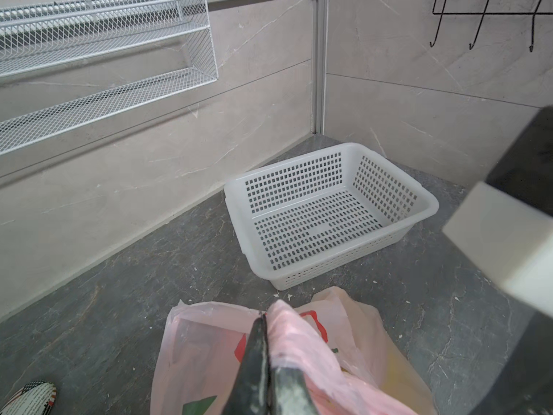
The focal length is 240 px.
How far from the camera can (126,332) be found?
0.425m

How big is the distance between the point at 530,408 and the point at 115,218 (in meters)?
0.654

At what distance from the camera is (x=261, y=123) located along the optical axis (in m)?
0.749

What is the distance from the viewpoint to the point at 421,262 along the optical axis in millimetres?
480

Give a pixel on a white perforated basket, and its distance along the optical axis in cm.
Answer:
(329, 213), 58.9 cm

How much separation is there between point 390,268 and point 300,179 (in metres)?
0.269

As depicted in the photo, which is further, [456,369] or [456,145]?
[456,145]

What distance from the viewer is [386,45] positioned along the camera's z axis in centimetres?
65.7

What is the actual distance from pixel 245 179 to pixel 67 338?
0.419 metres

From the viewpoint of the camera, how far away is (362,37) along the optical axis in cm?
69.0

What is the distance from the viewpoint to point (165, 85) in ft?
1.509

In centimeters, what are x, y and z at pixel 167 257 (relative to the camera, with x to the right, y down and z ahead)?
(-23.9, 10.2, 53.4)

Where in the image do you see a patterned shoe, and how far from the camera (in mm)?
[32,398], 336 mm

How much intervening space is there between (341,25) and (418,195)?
555 mm

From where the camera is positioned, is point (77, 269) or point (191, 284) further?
point (77, 269)

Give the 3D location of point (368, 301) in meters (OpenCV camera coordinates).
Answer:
(0.158, 0.151, 0.433)

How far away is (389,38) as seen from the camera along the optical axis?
2.107 feet

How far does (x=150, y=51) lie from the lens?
48.0 cm

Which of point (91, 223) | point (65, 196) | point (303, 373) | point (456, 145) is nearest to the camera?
point (303, 373)
